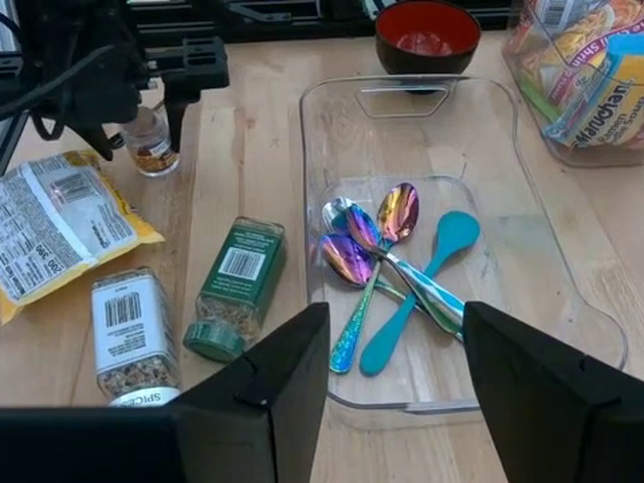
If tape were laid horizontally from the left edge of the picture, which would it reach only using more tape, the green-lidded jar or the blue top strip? the blue top strip
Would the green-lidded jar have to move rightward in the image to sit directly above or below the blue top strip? yes
